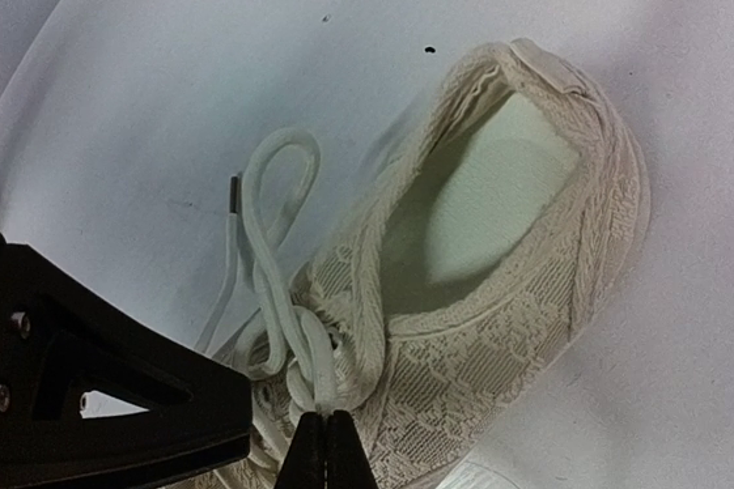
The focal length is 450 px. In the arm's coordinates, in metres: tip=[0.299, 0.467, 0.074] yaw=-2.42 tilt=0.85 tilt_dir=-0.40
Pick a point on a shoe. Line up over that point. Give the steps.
Shoe: pixel (560, 217)
Where the gripper would land: (359, 414)
Gap right in the picture ≈ 0.051 m
Gap up in the picture ≈ 0.043 m
Picture right, in the arm's axes = (cos(yaw), sin(yaw)) = (cos(-2.42), sin(-2.42)) = (-0.751, -0.661)
Picture up, in the arm's axes = (-sin(yaw), cos(yaw)) = (0.661, -0.751)
Move = gap right · picture right + gap up · picture up = 0.051 · (-0.751, -0.661) + 0.043 · (0.661, -0.751) = (-0.010, -0.066) m
New position = tip + move = (0.299, 0.467) + (-0.010, -0.066) = (0.289, 0.401) m
Distance to move = √((-0.010)² + (-0.066)²) = 0.067 m
Already lined up (within 0.02 m)? 0.067 ≥ 0.02, so no
